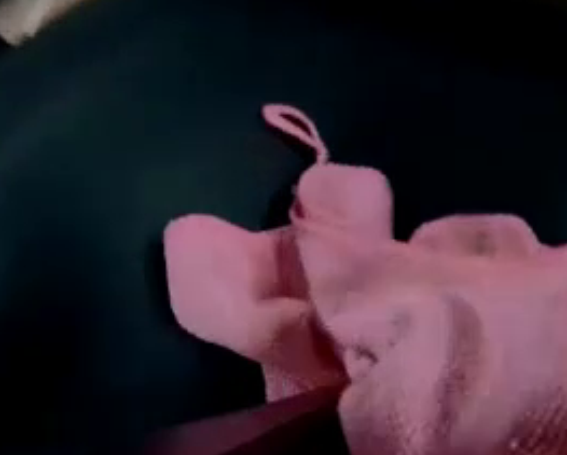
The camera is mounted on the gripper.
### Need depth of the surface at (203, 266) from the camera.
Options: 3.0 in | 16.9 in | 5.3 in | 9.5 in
5.3 in

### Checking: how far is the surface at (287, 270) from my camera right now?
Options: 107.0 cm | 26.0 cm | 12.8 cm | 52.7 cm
12.8 cm

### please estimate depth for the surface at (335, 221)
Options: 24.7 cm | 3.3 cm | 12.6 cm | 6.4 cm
12.6 cm

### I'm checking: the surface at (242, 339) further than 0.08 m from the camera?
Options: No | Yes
Yes

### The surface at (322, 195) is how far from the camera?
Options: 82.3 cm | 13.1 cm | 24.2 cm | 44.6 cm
13.1 cm

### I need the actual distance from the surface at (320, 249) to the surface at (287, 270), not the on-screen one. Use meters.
0.017 m.

